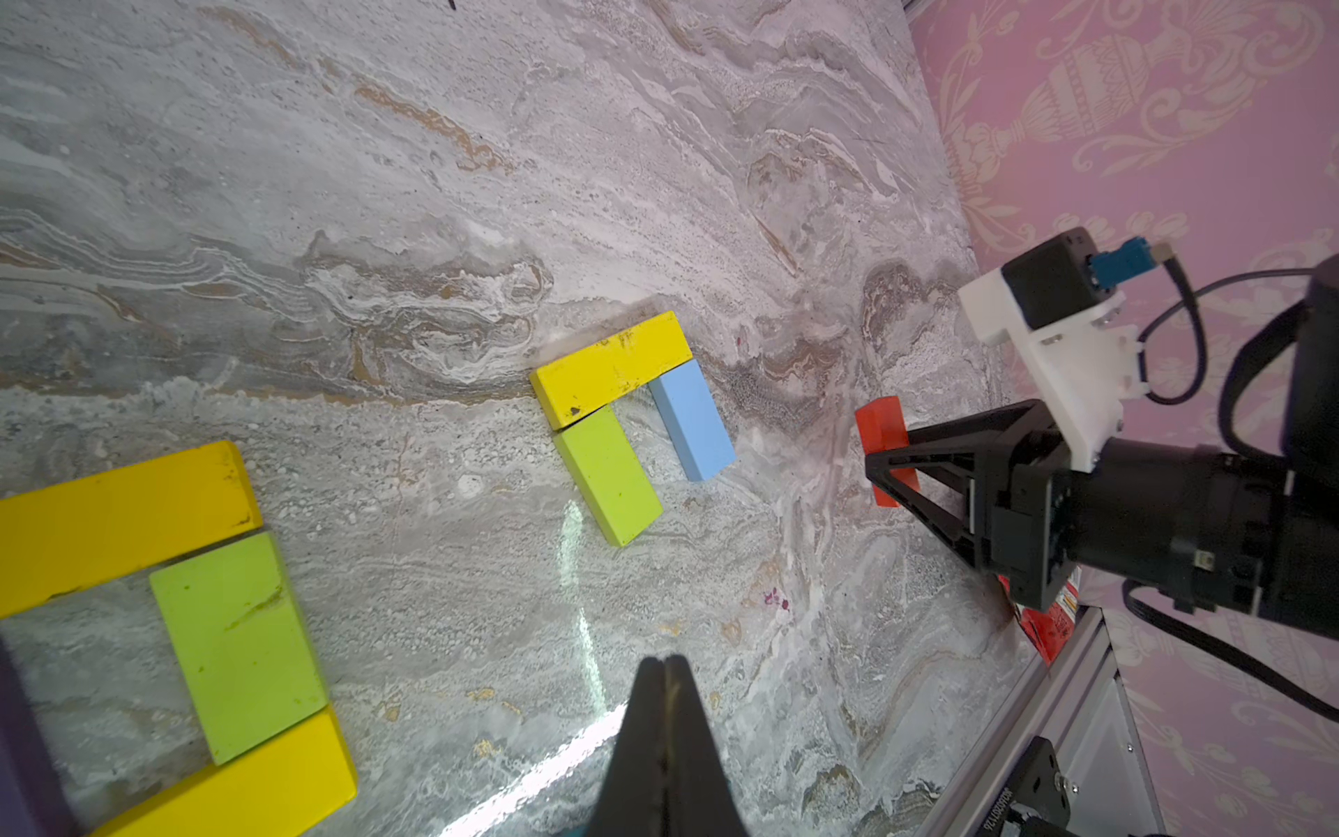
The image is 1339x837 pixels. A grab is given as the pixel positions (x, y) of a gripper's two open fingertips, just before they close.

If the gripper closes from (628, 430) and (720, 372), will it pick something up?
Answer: Yes

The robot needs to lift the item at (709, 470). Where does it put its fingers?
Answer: [[545, 478], [631, 427]]

